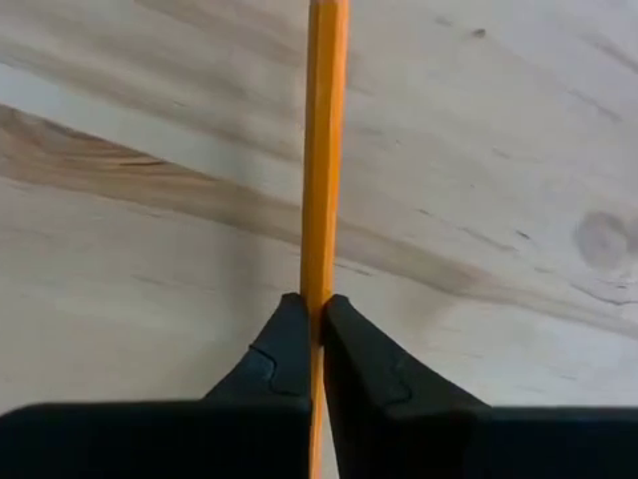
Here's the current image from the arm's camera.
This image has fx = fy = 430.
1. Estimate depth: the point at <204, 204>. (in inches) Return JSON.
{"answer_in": 4.2}
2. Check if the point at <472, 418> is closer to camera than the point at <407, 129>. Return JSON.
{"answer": true}
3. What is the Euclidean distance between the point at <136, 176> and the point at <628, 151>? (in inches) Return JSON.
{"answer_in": 5.9}
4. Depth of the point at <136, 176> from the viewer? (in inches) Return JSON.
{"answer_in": 3.9}
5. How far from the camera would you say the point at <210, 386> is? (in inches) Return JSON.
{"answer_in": 5.0}
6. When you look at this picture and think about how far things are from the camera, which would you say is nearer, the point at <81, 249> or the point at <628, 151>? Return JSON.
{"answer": "point at <81, 249>"}
